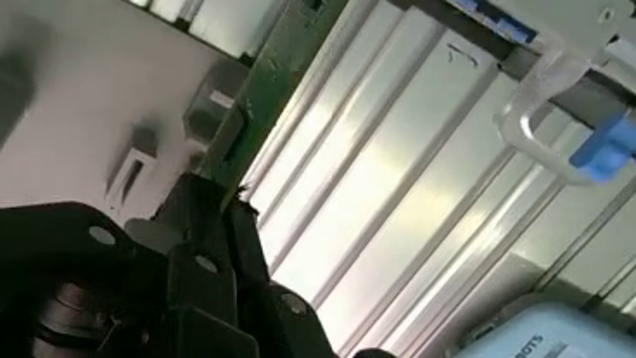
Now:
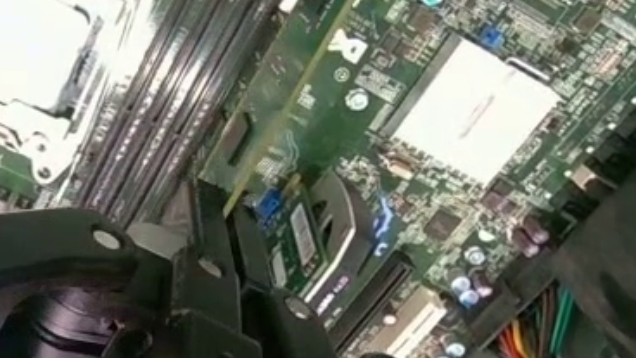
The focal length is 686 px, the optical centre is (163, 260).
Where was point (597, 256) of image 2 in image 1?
out of view
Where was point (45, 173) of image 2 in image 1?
out of view
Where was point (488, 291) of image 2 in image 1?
out of view
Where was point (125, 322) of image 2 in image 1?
moved
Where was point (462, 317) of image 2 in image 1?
out of view
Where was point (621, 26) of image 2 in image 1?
out of view
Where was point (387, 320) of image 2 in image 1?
out of view
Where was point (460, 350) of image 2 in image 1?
out of view
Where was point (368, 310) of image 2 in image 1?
out of view
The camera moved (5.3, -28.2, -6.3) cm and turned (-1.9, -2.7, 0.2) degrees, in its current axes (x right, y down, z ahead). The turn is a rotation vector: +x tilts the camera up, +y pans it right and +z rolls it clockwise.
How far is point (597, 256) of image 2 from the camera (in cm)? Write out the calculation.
Match in image 1: out of view, so can't triangulate
Depth by eye ≈ 23.7 cm
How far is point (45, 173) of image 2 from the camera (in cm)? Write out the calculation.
Match in image 1: out of view, so can't triangulate
Depth by eye ≈ 27.7 cm
